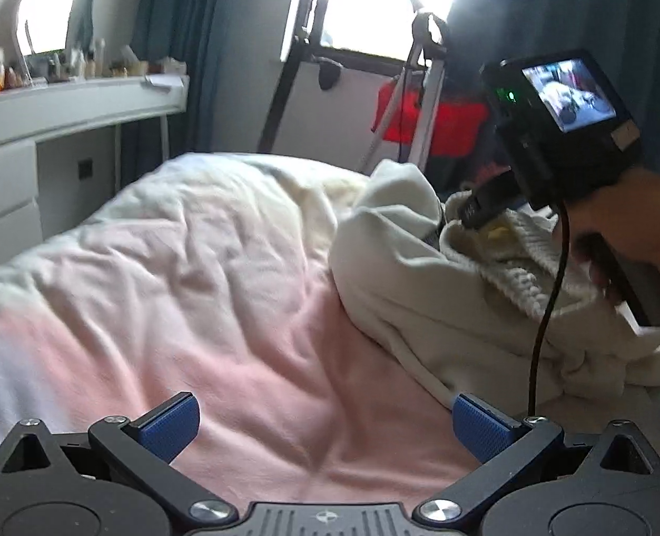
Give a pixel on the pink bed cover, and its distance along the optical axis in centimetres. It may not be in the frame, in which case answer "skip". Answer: (196,304), 27.8 centimeters
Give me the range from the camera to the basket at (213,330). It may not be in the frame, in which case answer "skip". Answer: skip
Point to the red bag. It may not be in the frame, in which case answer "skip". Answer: (455,125)
